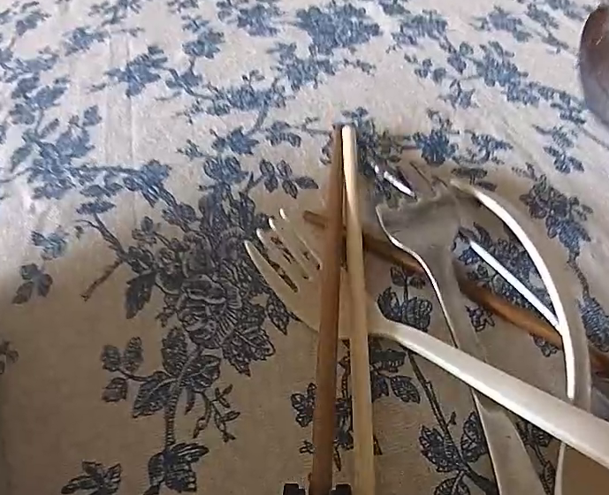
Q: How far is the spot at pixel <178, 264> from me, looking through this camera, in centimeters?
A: 19.0 centimeters
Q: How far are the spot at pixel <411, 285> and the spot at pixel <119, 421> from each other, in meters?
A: 0.105 meters
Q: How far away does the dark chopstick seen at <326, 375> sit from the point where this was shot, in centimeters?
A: 14.7 centimeters
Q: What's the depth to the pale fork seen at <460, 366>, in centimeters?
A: 14.5 centimeters
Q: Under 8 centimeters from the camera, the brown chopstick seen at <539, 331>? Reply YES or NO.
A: NO
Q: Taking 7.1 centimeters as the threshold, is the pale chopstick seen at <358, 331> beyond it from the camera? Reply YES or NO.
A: YES
